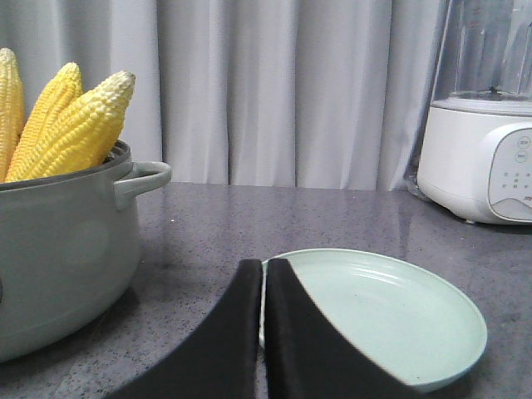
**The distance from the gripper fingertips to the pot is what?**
~0.214 metres

